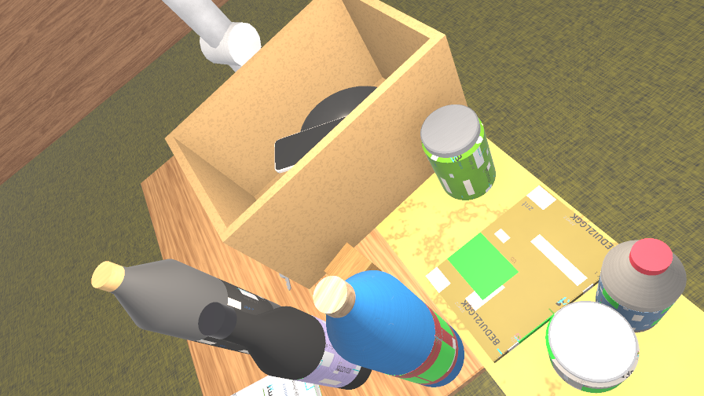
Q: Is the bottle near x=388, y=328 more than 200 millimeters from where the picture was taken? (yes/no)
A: Yes
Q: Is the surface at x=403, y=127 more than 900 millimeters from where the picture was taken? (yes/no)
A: No
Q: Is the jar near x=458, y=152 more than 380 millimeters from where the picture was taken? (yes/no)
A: Yes
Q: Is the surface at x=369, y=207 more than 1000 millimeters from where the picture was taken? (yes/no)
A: No
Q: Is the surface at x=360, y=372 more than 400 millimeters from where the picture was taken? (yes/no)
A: Yes
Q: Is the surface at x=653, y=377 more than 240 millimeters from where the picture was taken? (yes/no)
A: Yes
